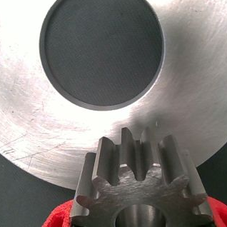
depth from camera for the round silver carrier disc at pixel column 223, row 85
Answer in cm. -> 11.5 centimetres
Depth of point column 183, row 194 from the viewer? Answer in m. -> 0.073 metres
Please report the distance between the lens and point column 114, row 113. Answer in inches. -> 4.8 inches
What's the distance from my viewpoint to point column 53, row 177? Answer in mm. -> 131 millimetres
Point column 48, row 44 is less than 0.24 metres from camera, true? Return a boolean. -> true
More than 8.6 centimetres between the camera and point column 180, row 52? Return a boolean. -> true
